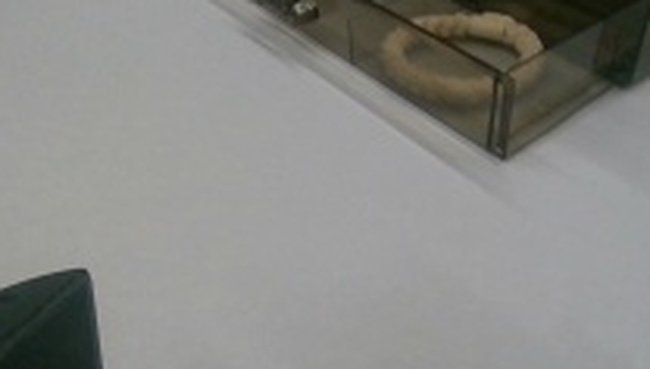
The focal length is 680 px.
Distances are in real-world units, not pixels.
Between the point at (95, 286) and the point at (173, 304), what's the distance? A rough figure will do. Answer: Approximately 2cm.
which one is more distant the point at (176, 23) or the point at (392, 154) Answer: The point at (176, 23).
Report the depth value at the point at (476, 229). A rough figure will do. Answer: Approximately 20cm.
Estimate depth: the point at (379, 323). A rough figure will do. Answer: Approximately 17cm.
